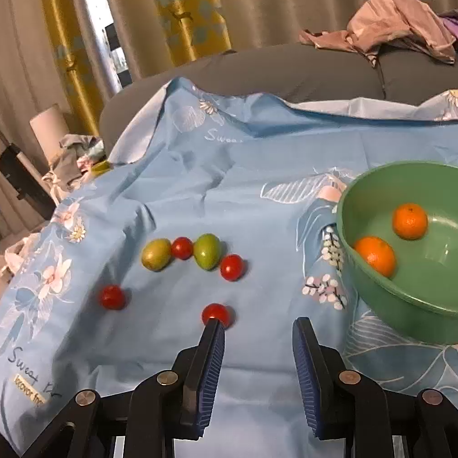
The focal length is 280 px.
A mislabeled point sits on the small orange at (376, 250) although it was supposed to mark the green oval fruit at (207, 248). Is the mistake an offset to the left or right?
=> Right
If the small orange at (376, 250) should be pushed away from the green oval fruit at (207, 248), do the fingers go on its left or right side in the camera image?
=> Left
